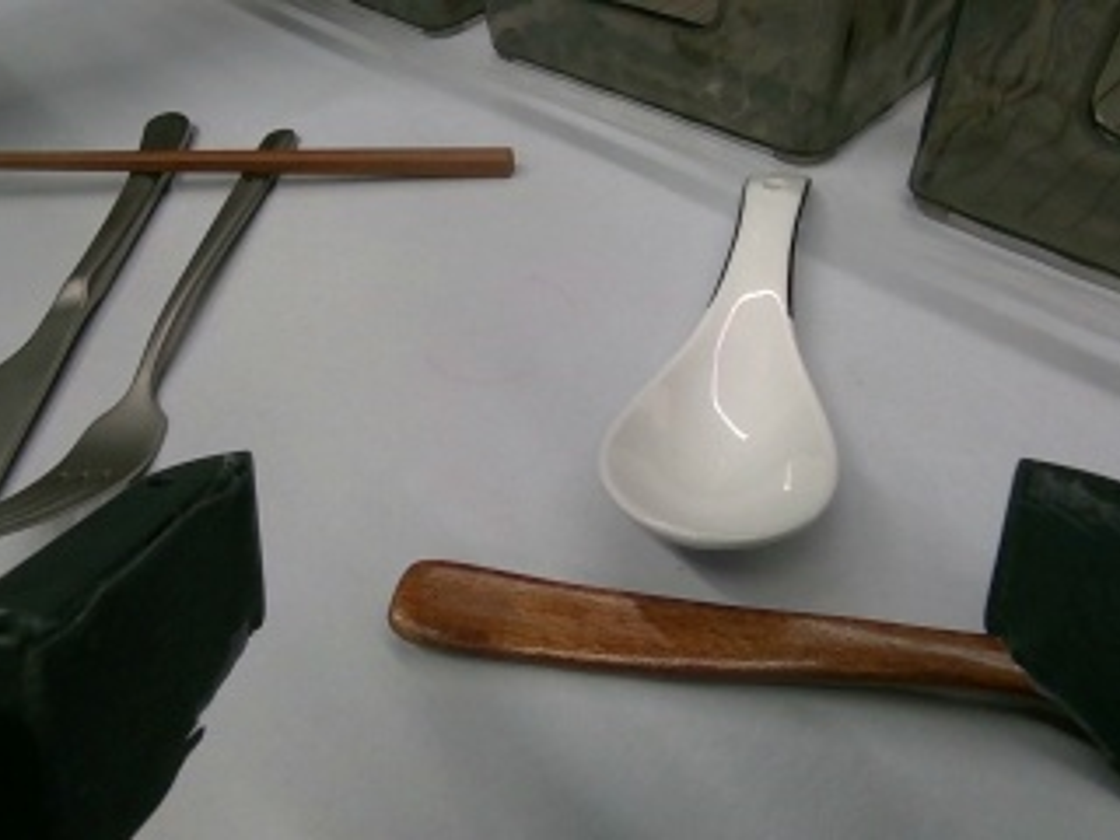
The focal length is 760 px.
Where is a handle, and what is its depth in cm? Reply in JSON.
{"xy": [698, 631], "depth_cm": 12.8}
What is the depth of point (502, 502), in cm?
15.8
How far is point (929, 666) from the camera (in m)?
0.118
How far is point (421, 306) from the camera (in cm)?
20.3
